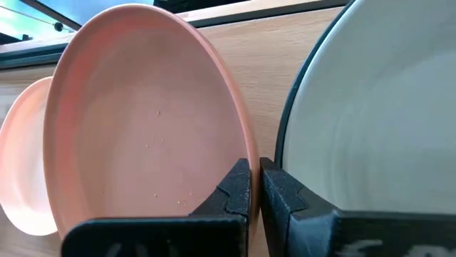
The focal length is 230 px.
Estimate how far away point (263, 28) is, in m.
0.17
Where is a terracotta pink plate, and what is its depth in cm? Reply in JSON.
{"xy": [24, 200], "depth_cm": 29.9}
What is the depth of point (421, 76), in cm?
9.6
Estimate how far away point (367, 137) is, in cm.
10.6
